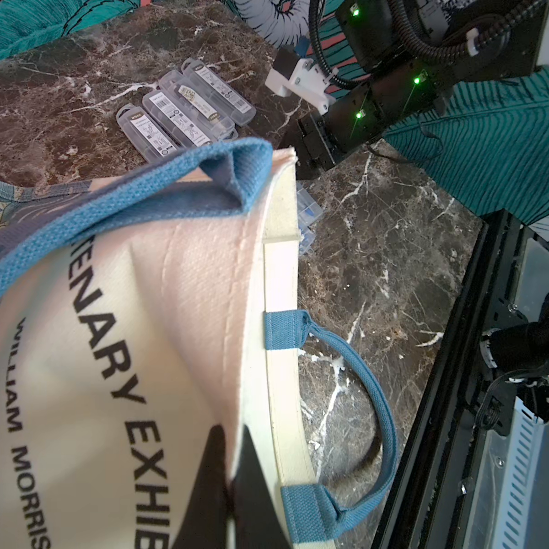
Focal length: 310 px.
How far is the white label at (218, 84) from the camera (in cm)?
49.9
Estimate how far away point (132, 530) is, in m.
0.10
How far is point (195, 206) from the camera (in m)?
0.11
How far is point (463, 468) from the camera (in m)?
0.37
